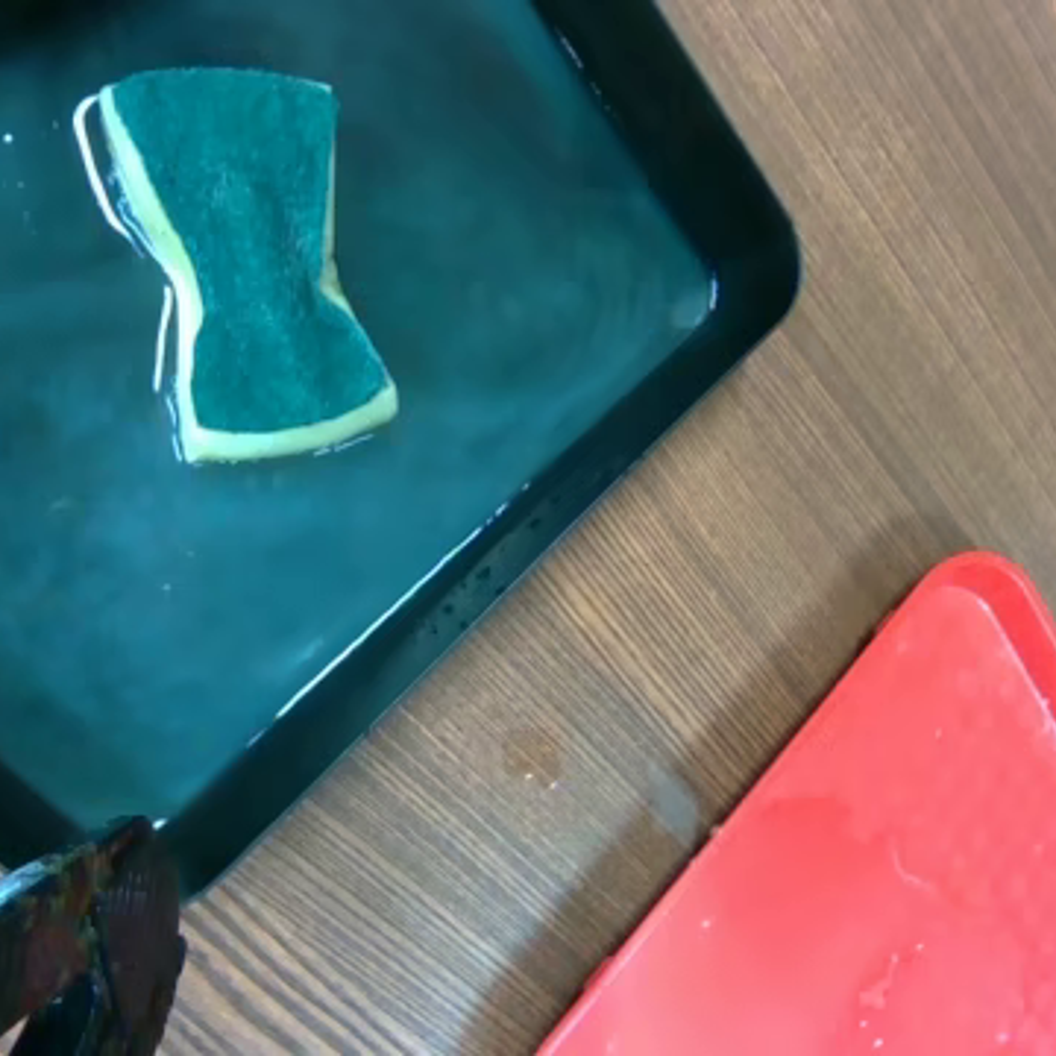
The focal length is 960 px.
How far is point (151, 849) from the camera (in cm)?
9.2
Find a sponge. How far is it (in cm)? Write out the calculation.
Position in the image: (253, 268)
Edge pixels: (207, 68), (286, 456)
Size in pixels = √((286 − 207)² + (456 − 68)²) = 396 px
Actual size ≈ 9.3 cm
Distance = focal length × actual size ÷ size in pixels = 960 × 9.3 ÷ 396 = 22.5 cm
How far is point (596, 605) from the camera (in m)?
0.310
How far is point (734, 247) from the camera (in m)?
0.312
